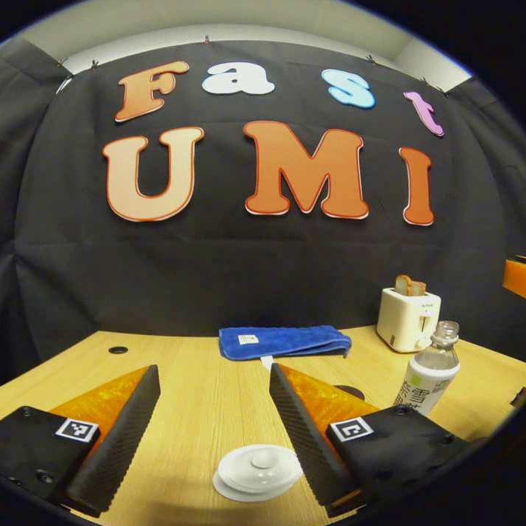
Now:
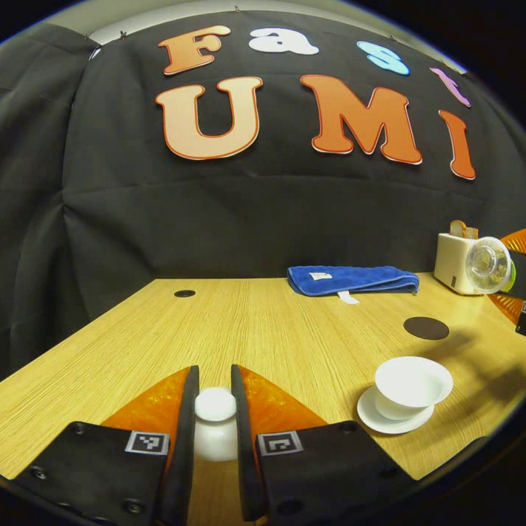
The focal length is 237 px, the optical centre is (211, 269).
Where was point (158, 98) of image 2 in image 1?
[105, 150]
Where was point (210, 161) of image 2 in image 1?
[146, 223]
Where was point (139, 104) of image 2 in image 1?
[90, 152]
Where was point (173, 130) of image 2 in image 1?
[114, 187]
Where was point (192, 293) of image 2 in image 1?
[125, 349]
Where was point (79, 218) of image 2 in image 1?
[29, 268]
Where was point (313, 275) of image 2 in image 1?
[240, 338]
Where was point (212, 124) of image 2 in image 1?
[150, 183]
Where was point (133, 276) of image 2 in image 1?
[77, 327]
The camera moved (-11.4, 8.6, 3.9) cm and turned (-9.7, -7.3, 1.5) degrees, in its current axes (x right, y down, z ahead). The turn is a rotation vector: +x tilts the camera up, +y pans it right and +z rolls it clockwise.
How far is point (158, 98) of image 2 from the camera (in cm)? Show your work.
Match in image 1: (105, 150)
Lens distortion: too large to triangulate
Depth by eye ≈ 57.1 cm
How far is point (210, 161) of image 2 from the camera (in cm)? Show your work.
Match in image 1: (146, 223)
Lens distortion: too large to triangulate
Depth by eye ≈ 63.2 cm
